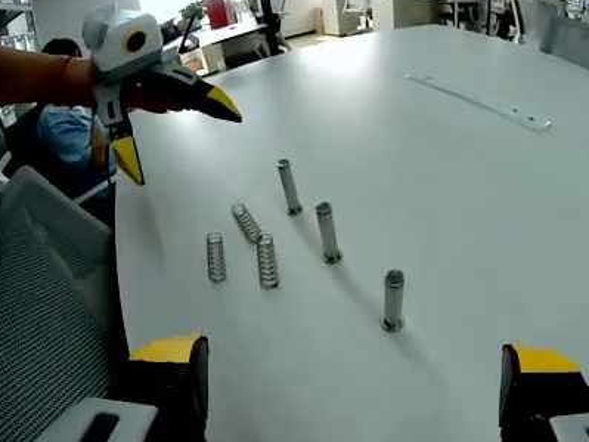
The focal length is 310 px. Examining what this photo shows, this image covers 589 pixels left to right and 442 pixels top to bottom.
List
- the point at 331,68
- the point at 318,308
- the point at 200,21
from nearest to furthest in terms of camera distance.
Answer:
the point at 318,308 → the point at 331,68 → the point at 200,21

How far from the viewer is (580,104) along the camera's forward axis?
39.0 centimetres

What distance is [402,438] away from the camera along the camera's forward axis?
0.496 feet

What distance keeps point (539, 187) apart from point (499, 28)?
4843mm

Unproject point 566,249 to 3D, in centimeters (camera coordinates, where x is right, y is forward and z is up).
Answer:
(24.6, 20.8, -3.2)

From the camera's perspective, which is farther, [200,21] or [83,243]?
[200,21]

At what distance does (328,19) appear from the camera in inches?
158.75

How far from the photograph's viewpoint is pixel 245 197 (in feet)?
1.159

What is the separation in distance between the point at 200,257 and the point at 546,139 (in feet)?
1.554

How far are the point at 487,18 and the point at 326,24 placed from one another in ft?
7.899

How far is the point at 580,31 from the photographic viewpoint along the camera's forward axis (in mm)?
522

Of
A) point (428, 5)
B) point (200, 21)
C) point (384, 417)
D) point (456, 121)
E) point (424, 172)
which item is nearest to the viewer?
point (384, 417)

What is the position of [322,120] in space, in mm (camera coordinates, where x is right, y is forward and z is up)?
(41, 459, 153)

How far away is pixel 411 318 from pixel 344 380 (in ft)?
0.219

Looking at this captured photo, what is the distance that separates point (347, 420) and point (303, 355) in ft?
0.187

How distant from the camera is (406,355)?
191 millimetres

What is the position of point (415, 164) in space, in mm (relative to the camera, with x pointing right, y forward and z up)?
(139, 339, 64)

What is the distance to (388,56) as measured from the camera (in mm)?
674

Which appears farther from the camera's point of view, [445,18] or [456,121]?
[445,18]

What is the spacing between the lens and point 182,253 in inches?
12.07

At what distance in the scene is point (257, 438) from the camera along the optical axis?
16.9 cm

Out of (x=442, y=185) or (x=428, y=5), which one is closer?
(x=442, y=185)

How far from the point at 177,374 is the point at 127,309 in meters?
0.189
